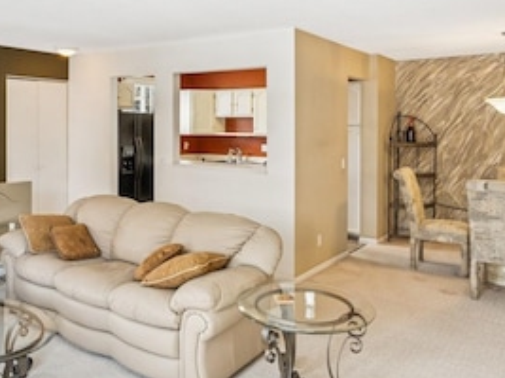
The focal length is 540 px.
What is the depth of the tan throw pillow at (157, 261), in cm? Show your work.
Opposite edges: (134, 278), (183, 245)
Actual size ≈ 39.3 cm
Size in pixels = √((183 - 134)² + (278 - 245)²) = 59 px
Distance = focal length × actual size / size in pixels = 540 × 39.3 / 59 = 359.7 cm
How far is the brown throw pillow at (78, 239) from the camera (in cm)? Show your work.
Opposite edges: (52, 242), (96, 242)
Actual size ≈ 34.7 cm
Size in pixels = 96 - 52 = 44 px
Distance = focal length × actual size / size in pixels = 540 × 34.7 / 44 = 425.9 cm
